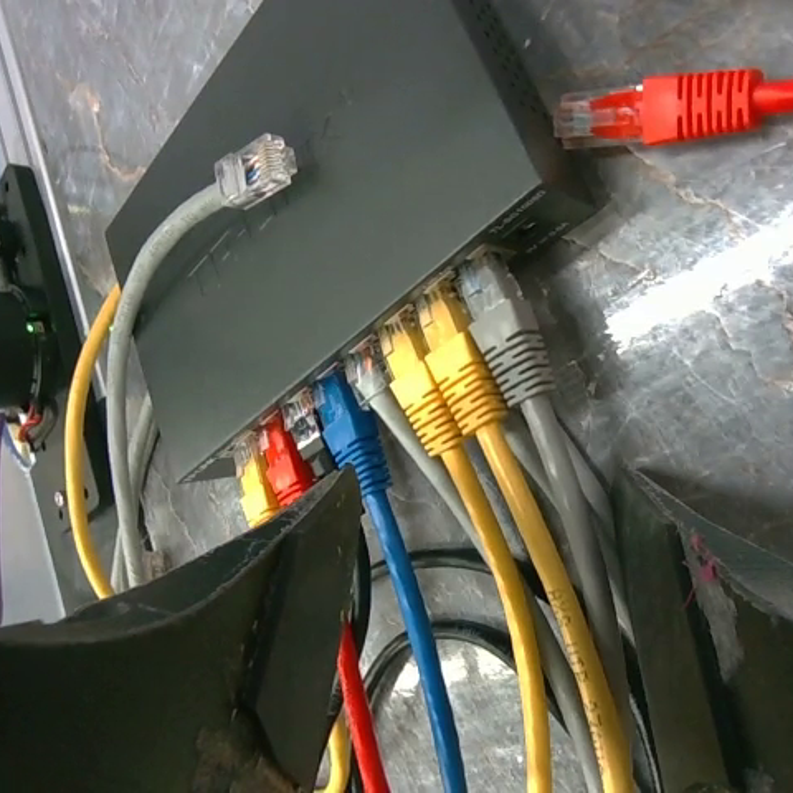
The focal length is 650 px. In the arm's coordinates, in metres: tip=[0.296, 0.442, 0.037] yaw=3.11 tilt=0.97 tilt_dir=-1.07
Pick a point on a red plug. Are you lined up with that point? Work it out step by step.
Red plug: at (283, 463)
Going straight down, the gripper lands at: (494, 485)
Gap right in the picture: about -0.074 m
Gap up in the picture: about -0.001 m
Picture right, in the arm's axes = (cos(yaw), sin(yaw)) = (cos(3.11), sin(3.11)) = (-1.000, 0.032)
Picture up, in the arm's axes = (-sin(yaw), cos(yaw)) = (-0.032, -1.000)
Move = gap right * picture right + gap up * picture up = -0.074 * (-1.000, 0.032) + (-0.001) * (-0.032, -1.000) = (0.074, -0.001) m
Goal = tip + move = (0.296, 0.442) + (0.074, -0.001) = (0.370, 0.441) m
Distance to move = sqrt(0.074^2 + (-0.001)^2) = 0.074 m
Lined up (within 0.02 m)? 0.074 >= 0.02, so no
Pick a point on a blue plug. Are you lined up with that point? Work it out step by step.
Blue plug: at (352, 430)
Going straight down, the gripper lands at: (494, 485)
Gap right in the picture: about -0.043 m
Gap up in the picture: about 0.010 m
Picture right, in the arm's axes = (cos(yaw), sin(yaw)) = (cos(3.11), sin(3.11)) = (-1.000, 0.032)
Picture up, in the arm's axes = (-sin(yaw), cos(yaw)) = (-0.032, -1.000)
Move = gap right * picture right + gap up * picture up = -0.043 * (-1.000, 0.032) + 0.010 * (-0.032, -1.000) = (0.043, -0.011) m
Goal = tip + move = (0.296, 0.442) + (0.043, -0.011) = (0.339, 0.431) m
Distance to move = sqrt(0.043^2 + (-0.011)^2) = 0.044 m
Lined up (within 0.02 m)? 0.044 >= 0.02, so no
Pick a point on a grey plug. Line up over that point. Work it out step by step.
Grey plug: at (506, 339)
Going straight down, the gripper lands at: (494, 485)
Gap right in the picture: about 0.004 m
Gap up in the picture: about 0.033 m
Picture right, in the arm's axes = (cos(yaw), sin(yaw)) = (cos(3.11), sin(3.11)) = (-1.000, 0.032)
Picture up, in the arm's axes = (-sin(yaw), cos(yaw)) = (-0.032, -1.000)
Move = gap right * picture right + gap up * picture up = 0.004 * (-1.000, 0.032) + 0.033 * (-0.032, -1.000) = (-0.005, -0.033) m
Goal = tip + move = (0.296, 0.442) + (-0.005, -0.033) = (0.291, 0.409) m
Distance to move = sqrt((-0.005)^2 + (-0.033)^2) = 0.033 m
Already lined up (within 0.02 m)? 0.033 >= 0.02, so no
